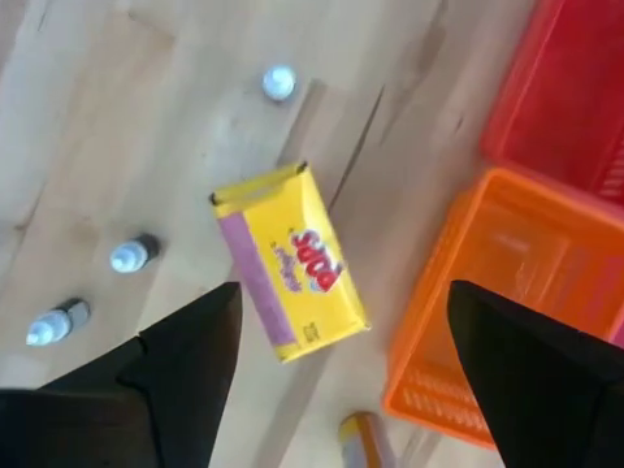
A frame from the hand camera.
What is the distance between the camera and the orange basket @ (538,254)? No need to be exact. Reply in plain English.
The camera depth at the orange basket @ (538,254) is 29 cm.
What's the distance to the spot at pixel (490,65) from the camera position? No need to be exact. Reply in plain English.
Judging by eye, the spot at pixel (490,65) is 28 cm from the camera.
If you stretched a string from the spot at pixel (490,65) straight to the orange basket @ (538,254), how long would it be? No need to be exact. Reply in plain English.
As the crow flies, the spot at pixel (490,65) to the orange basket @ (538,254) is 13 cm.
Looking at this photo, what's the depth of the spot at pixel (121,224)? No need to be exact. Reply in plain English.
The spot at pixel (121,224) lies at roughly 28 cm from the camera.
Estimate, in the real 3D scene, the distance from the spot at pixel (403,345) to the spot at pixel (555,29). No need to be exact. Reply in plain English.
Straight-line distance, the spot at pixel (403,345) to the spot at pixel (555,29): 23 cm.
Now find how far the spot at pixel (269,43) is from the spot at pixel (557,85). No need to be exact. Reply in plain English.
The real-world distance between the spot at pixel (557,85) and the spot at pixel (269,43) is approximately 19 cm.
